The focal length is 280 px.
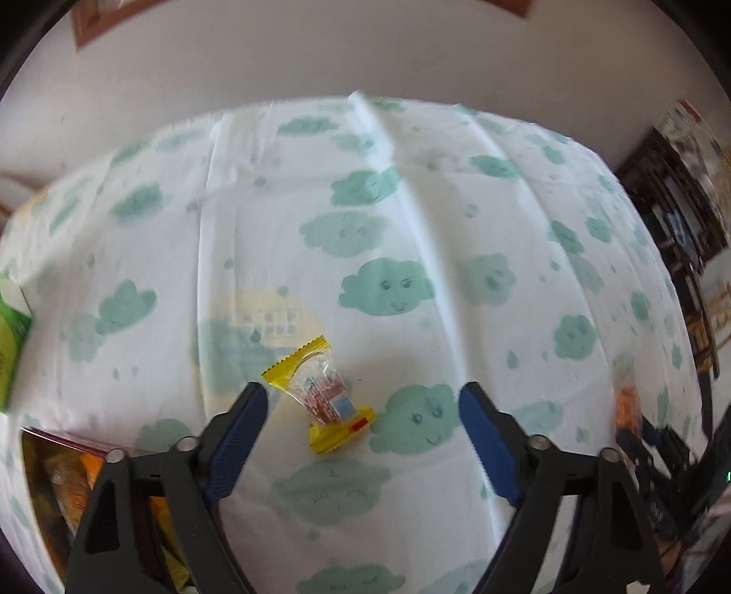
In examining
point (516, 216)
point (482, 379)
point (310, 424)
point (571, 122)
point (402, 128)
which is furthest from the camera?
point (571, 122)

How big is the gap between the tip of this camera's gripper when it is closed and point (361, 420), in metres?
0.035

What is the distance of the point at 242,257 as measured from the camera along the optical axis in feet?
0.626

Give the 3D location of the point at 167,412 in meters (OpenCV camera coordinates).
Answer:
(-0.131, 0.068, 0.144)

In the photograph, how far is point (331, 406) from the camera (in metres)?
0.147

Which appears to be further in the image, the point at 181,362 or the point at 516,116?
the point at 516,116

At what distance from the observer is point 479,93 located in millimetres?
833

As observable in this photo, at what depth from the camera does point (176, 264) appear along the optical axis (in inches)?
7.16

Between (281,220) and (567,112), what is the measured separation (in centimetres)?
160.0

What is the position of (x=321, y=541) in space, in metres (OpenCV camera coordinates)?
(-0.027, 0.144, 0.130)

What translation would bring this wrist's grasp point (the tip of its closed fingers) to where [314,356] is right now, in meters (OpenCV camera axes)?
(-0.028, -0.009, 0.025)

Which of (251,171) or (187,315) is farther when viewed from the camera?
(251,171)

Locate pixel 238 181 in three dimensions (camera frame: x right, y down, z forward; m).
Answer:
(-0.114, -0.116, 0.216)

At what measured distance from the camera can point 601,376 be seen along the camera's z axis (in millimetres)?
196

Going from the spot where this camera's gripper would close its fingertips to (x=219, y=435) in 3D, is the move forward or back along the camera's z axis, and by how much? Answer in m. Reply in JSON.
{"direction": "back", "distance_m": 0.056}

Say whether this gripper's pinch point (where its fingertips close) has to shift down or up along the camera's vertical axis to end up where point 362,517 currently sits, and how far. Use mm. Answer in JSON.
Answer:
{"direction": "down", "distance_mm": 93}

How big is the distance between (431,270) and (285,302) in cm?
10.6

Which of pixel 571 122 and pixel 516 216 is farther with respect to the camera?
pixel 571 122

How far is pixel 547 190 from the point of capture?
0.281 m

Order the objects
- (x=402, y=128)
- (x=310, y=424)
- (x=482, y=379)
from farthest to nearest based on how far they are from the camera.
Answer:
1. (x=402, y=128)
2. (x=482, y=379)
3. (x=310, y=424)

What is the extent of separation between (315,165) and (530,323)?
23.6cm

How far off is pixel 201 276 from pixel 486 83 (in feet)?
4.078

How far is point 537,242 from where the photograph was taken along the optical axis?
24.0 cm

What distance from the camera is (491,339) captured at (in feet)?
0.635

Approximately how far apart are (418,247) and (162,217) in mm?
225

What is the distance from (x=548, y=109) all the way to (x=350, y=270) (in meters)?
1.483

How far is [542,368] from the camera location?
0.628ft
